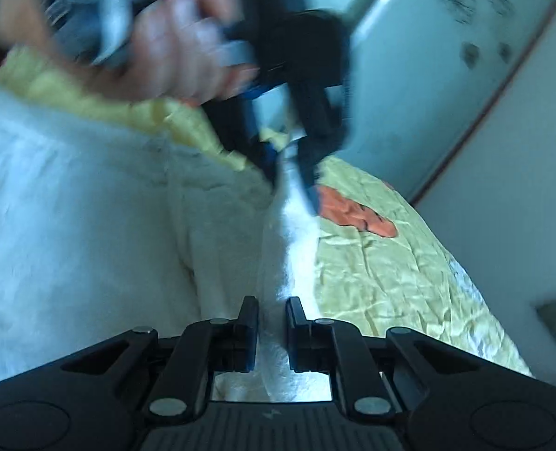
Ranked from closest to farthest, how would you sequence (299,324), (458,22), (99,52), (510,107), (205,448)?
(205,448) < (299,324) < (99,52) < (458,22) < (510,107)

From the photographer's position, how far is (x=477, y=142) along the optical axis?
52.56 inches

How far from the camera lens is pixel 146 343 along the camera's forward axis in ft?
0.253

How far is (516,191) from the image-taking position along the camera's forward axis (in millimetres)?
1172

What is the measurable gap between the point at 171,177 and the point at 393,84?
101.3cm

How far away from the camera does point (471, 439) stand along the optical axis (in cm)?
4.3

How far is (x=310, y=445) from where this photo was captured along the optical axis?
0.047 meters

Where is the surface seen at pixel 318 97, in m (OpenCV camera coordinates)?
(0.026, -0.080, 0.207)

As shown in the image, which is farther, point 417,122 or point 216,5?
point 417,122

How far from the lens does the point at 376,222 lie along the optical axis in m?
0.480

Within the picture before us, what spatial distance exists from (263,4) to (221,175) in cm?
18.5

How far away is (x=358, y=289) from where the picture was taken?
319 millimetres

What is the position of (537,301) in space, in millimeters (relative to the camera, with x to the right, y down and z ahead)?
(970, 284, 1019)

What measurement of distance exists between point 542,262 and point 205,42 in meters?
1.381

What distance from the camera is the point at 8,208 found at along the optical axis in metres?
0.148

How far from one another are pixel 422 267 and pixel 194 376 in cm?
46.2

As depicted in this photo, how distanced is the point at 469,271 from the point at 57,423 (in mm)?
1497

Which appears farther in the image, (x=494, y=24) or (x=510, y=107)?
(x=510, y=107)

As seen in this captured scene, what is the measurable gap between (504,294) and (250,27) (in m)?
1.369

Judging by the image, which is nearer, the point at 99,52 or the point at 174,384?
the point at 174,384

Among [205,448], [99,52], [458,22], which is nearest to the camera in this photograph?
[205,448]

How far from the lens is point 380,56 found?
96.3 cm

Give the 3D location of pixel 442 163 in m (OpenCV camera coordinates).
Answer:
(0.751, -0.281, 1.451)
